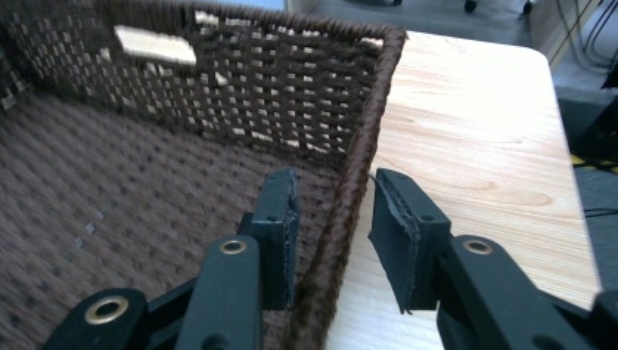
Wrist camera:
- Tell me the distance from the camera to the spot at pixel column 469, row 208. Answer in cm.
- approximately 25.0 centimetres
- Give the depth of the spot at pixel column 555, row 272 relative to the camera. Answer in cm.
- approximately 21.7 centimetres
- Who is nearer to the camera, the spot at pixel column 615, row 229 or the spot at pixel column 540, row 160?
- the spot at pixel column 540, row 160
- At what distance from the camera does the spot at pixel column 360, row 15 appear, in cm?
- approximately 169.7 centimetres
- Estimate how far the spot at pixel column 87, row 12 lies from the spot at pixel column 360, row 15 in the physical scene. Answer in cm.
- approximately 168.5 centimetres
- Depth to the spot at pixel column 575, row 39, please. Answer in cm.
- approximately 124.6 centimetres
